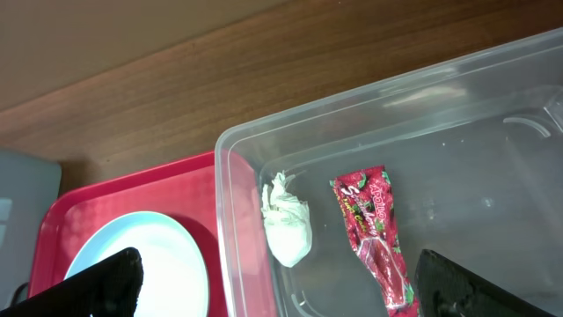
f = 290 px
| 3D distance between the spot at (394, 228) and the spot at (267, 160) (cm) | 14.4 |
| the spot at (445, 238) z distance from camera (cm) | 26.1 |
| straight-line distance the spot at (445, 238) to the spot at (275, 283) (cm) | 16.5 |
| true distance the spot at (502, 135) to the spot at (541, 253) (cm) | 11.0 |
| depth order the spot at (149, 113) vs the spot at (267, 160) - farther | spot at (149, 113) |
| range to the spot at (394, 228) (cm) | 26.1 |
